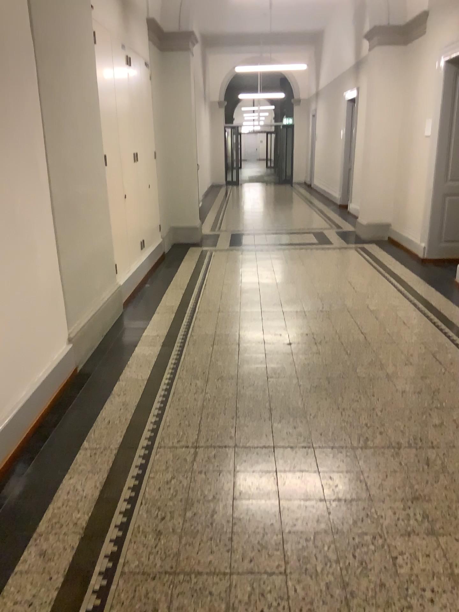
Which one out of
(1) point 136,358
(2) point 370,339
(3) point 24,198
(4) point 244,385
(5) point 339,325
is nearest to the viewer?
(3) point 24,198

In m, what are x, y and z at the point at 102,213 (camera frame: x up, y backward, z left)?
(0.74, -4.37, 1.08)

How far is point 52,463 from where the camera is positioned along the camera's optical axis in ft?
8.30

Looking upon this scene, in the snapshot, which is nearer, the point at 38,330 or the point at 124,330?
the point at 38,330

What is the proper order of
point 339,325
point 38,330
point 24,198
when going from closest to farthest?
1. point 24,198
2. point 38,330
3. point 339,325

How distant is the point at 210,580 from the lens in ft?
6.00

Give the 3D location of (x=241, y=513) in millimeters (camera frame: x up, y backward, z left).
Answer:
(-912, -2158, -55)

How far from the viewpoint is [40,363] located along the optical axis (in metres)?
2.96

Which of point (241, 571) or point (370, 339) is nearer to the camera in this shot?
point (241, 571)

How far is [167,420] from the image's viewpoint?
2.94 m

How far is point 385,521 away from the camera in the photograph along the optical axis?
83.1 inches

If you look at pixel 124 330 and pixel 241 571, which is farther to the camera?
pixel 124 330

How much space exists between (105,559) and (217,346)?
2228mm

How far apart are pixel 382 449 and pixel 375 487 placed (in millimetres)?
325

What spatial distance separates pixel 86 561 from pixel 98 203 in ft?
9.74

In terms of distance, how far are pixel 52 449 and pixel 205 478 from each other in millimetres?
848

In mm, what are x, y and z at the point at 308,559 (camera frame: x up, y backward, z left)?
(-982, -1919, -302)

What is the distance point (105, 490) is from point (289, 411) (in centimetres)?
117

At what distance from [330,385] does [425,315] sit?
5.80 ft

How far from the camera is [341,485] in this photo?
2.34m

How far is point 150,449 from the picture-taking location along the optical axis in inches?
104

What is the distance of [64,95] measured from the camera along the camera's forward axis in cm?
347

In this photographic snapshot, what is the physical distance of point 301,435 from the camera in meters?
2.76
